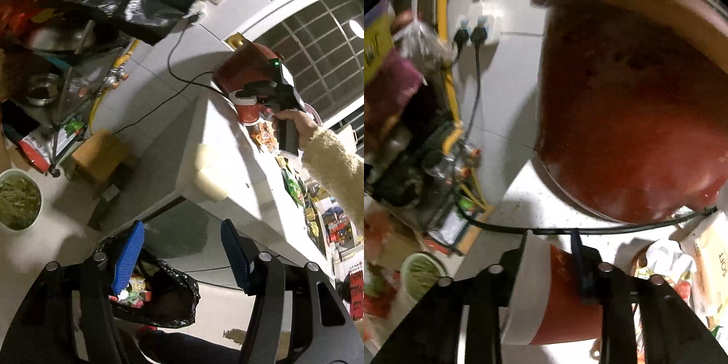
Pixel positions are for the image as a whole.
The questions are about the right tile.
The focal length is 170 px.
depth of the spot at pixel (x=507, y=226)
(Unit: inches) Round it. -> Around 6 in
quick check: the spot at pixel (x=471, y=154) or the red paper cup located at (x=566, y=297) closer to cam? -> The red paper cup located at (x=566, y=297)
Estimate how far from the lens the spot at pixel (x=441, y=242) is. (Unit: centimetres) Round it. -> Around 65 cm
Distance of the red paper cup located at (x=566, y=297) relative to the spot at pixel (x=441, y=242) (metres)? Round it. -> Around 0.78 m
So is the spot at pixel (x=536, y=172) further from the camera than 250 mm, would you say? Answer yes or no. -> No
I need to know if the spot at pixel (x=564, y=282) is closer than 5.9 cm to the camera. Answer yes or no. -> No
